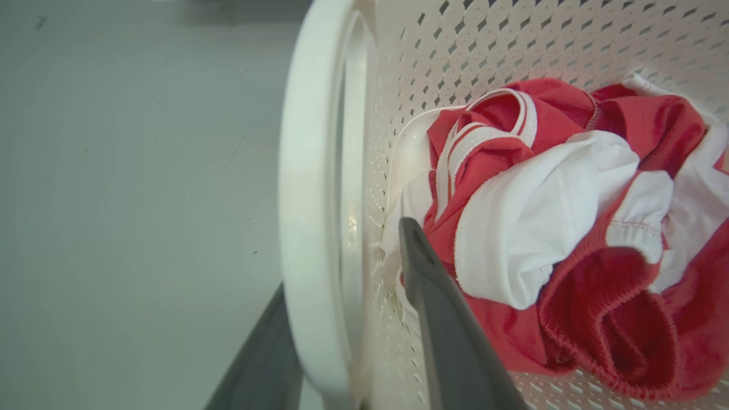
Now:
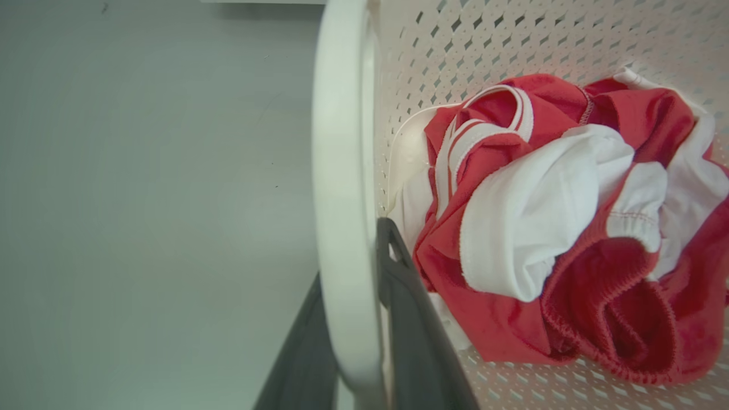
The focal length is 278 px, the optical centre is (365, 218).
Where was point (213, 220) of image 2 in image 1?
[260, 209]
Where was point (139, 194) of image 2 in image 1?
[193, 180]
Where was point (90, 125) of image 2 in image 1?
[154, 114]
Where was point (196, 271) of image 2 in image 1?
[240, 256]
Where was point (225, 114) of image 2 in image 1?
[277, 110]
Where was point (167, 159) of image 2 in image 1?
[221, 150]
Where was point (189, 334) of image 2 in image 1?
[229, 315]
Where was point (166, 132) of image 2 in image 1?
[222, 124]
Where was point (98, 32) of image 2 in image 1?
[166, 29]
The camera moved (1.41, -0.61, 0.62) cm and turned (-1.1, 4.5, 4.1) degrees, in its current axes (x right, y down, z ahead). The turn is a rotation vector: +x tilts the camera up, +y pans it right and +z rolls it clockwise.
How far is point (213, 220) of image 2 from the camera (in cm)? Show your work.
Same point in image 1: (260, 209)
Lens distortion: small
Without the rotation = (260, 209) rotated by (1.1, -4.5, -4.1) degrees = (234, 212)
Parallax in x = 234 - 213 = 21 px
Pixels from centre = 234 - 365 = -131 px
Depth = (focal length * move right - pixels from centre * move ahead) / parallax = (278 * 1.41 - (-131) * 0.62) / 21 = (391.98 - (-81.22)) / 21 = 473.2 / 21 = 22.5 cm
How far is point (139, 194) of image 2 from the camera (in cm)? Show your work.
Same point in image 1: (193, 180)
Lens distortion: too large to triangulate
Depth ≈ 21.8 cm
